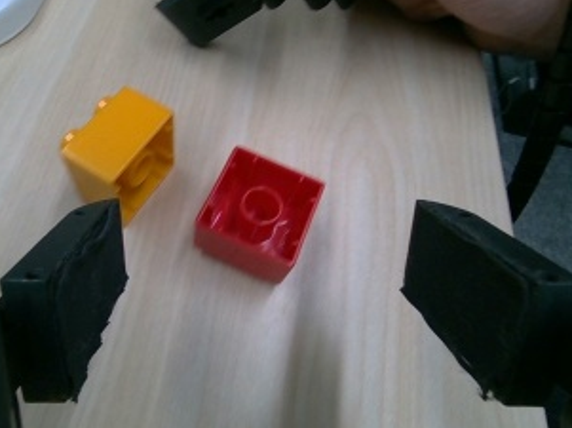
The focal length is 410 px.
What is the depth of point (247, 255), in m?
0.129
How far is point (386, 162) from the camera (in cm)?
16.9
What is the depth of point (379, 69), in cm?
19.3
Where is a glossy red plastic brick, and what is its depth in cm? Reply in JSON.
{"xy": [253, 219], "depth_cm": 12.7}
